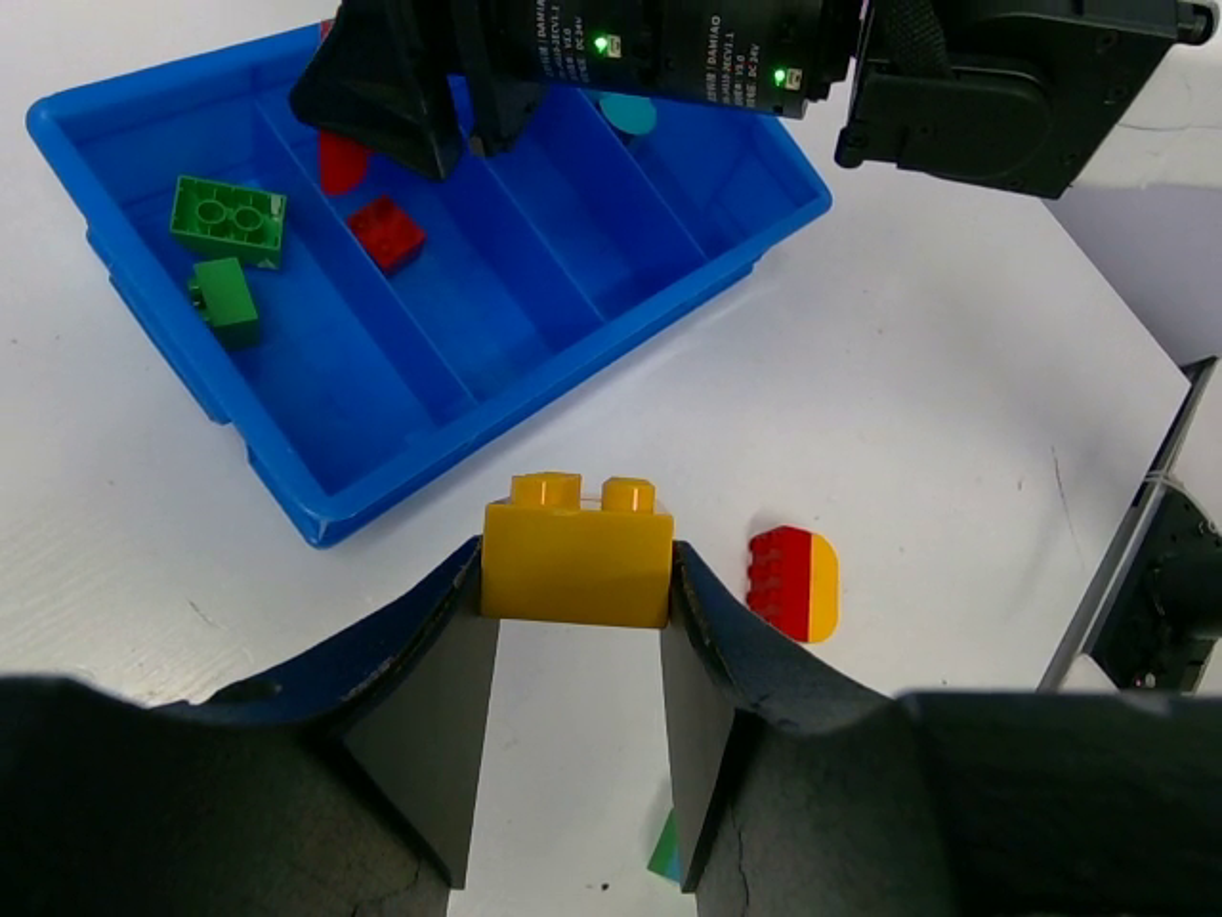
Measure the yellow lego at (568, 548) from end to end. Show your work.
Actual size ~ 3.1 cm
Endpoints: (481, 543), (672, 555)
Size in pixels = sqrt((672 - 481)**2 + (555 - 543)**2) = 191 px
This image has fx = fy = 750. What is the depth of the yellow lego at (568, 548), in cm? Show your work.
Depth = focal length * actual size / size in pixels = 750 * 3.1 / 191 = 12.2 cm
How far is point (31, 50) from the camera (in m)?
0.37
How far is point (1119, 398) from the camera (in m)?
0.64
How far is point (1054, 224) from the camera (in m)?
0.68
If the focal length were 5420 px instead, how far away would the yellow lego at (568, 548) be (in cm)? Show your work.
Depth = focal length * actual size / size in pixels = 5420 * 3.1 / 191 = 88.0 cm
